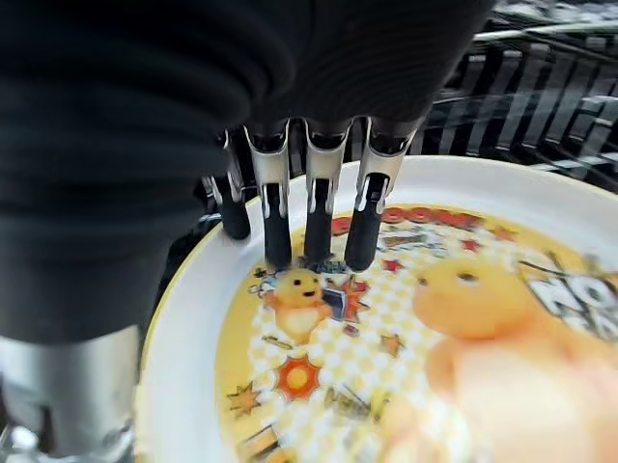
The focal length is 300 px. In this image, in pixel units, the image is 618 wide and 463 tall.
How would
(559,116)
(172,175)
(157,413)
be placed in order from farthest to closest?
(559,116) → (157,413) → (172,175)

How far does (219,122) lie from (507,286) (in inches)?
3.73

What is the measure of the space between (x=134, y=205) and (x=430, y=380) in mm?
80

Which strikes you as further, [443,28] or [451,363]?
[451,363]

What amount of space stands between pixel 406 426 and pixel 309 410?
0.026m

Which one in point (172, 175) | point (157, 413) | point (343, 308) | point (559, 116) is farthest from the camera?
point (559, 116)

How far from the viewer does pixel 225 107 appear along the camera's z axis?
0.195ft

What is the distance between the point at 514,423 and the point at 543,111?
132 mm

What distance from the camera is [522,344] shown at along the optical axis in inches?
3.36

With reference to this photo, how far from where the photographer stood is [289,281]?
109 millimetres

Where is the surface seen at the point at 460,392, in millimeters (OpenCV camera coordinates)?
(42, 38, 79)

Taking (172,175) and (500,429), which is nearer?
(172,175)

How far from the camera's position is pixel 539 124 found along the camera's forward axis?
0.463 ft

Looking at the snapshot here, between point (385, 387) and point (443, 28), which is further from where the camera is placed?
point (385, 387)

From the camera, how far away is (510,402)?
8.5cm

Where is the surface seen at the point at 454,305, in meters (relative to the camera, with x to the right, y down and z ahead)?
(0.048, 0.018, 0.093)

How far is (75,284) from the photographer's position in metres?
0.044

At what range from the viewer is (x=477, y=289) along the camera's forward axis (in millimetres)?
94

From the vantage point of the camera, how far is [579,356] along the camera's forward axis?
3.22 inches

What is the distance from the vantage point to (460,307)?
0.092 metres

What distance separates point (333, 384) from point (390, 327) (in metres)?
0.025

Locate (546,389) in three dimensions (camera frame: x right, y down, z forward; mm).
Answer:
(69, 39, 84)
